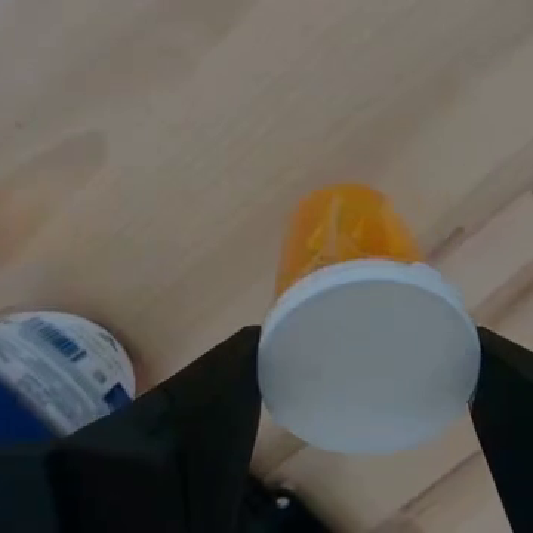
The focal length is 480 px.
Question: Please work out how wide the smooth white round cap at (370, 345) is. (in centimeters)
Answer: 4.3 centimetres

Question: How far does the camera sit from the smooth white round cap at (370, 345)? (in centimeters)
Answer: 9.0 centimetres

